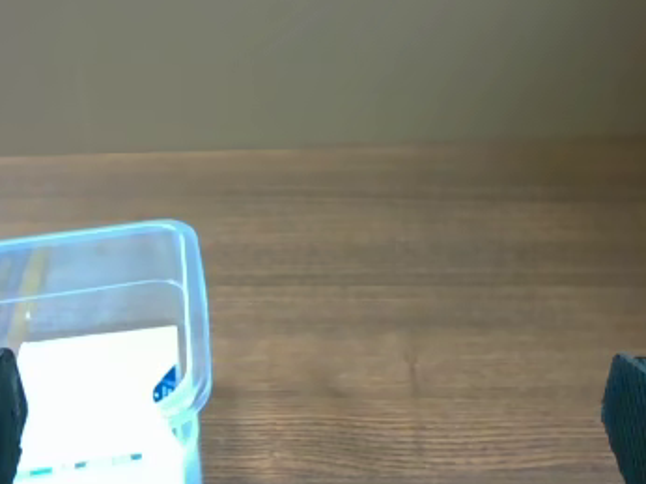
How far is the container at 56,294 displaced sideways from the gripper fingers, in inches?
left by 6.0 inches

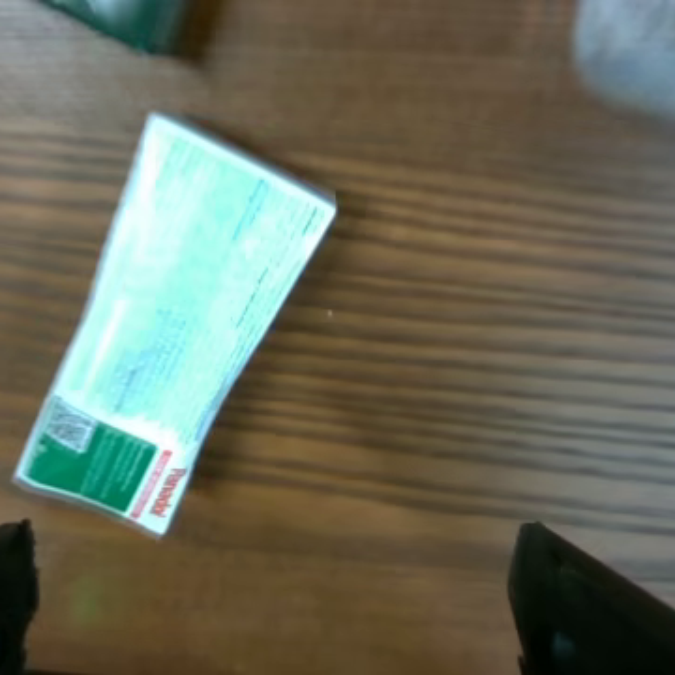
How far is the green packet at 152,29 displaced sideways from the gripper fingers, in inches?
left by 1.1 inches

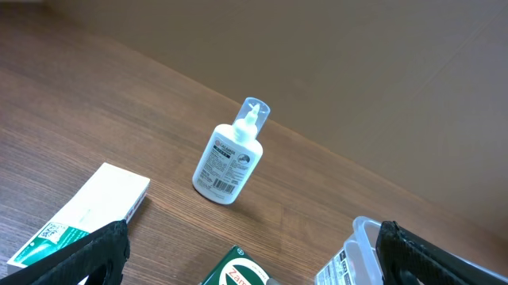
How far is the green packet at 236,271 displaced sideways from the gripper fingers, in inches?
left by 0.6 inches

